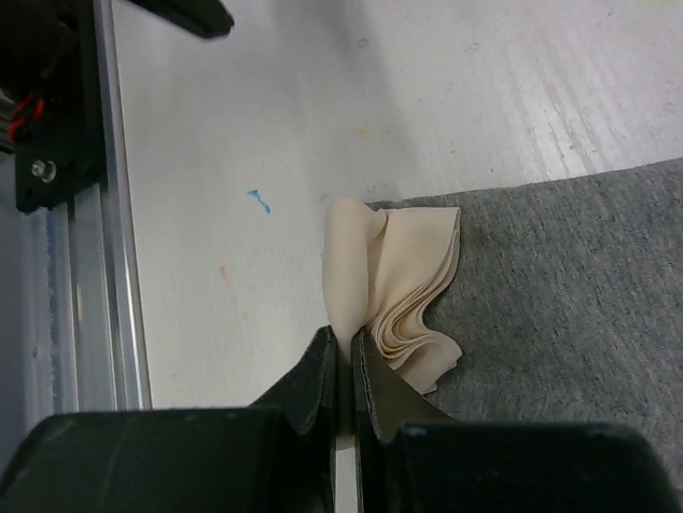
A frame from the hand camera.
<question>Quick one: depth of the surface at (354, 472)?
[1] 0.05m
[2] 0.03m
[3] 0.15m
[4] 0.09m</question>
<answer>3</answer>
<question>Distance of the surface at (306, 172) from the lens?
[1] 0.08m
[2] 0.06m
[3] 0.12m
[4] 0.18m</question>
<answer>4</answer>
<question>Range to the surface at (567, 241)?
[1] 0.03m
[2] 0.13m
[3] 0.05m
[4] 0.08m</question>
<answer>2</answer>
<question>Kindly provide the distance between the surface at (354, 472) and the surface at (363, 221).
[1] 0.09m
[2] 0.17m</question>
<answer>1</answer>
